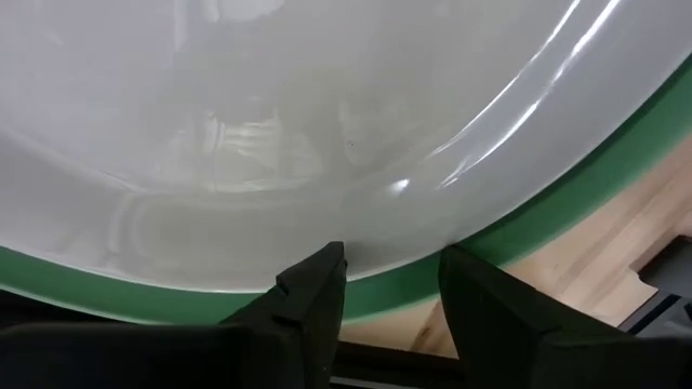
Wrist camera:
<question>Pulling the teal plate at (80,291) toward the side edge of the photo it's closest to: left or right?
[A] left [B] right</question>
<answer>A</answer>
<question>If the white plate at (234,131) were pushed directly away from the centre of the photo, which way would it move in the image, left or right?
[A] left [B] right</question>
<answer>A</answer>
